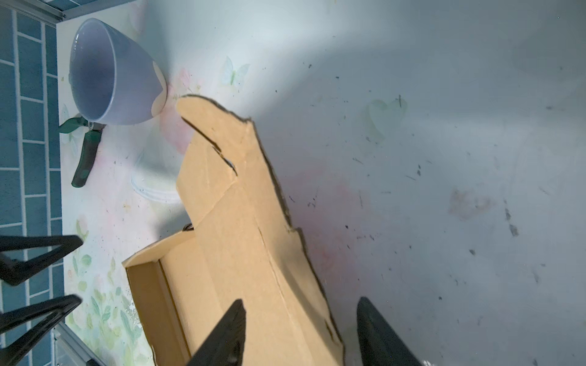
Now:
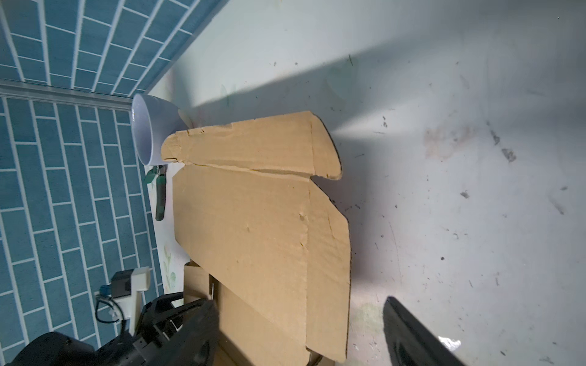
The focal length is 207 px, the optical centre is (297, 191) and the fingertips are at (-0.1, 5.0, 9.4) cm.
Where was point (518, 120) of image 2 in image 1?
[527, 206]
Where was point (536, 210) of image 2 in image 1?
[521, 276]
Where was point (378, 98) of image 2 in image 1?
[418, 146]
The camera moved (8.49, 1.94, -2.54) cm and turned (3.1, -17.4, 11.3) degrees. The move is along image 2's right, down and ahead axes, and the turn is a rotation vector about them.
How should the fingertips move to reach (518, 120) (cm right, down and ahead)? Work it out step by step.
Match in image 1: (527, 206)
Lens distortion: small
Corrected for the turn = (527, 206) rotated by (-3.1, 17.4, -11.3) degrees = (747, 148)
Parallax in x = 747 - 518 = 229 px
Pixels from centre = 747 - 297 = 450 px
Depth = (focal length * move right - pixels from centre * move ahead) / parallax = (207 * 8.49 - 450 * (-2.54)) / 229 = (1757.43 - (-1143)) / 229 = 2900.43 / 229 = 12.7 cm
Right of the camera: about 13.5 cm
Down from the camera: about -4.1 cm
From the fingertips = (right, down, depth) - fingertips = (13.5, -4.1, 12.7) - (-0.1, 5.0, 9.4) = (13.6, -9.1, 3.3) cm
Would the fingertips close on that exact spot? no
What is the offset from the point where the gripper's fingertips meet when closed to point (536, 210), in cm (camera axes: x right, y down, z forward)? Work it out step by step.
Match in image 1: (521, 276)
Lens distortion: small
Corrected for the turn = (521, 276) rotated by (-3.1, 17.4, -11.3) degrees = (774, 262)
Parallax in x = 774 - 536 = 238 px
Pixels from centre = 774 - 297 = 477 px
Depth = (focal length * move right - pixels from centre * move ahead) / parallax = (207 * 8.49 - 477 * (-2.54)) / 238 = (1757.43 - (-1211.58)) / 238 = 2969.01 / 238 = 12.5 cm
Right of the camera: about 14.5 cm
Down from the camera: about 1.0 cm
From the fingertips = (right, down, depth) - fingertips = (14.5, 1.0, 12.5) - (-0.1, 5.0, 9.4) = (14.6, -4.0, 3.1) cm
Would the fingertips close on that exact spot? no
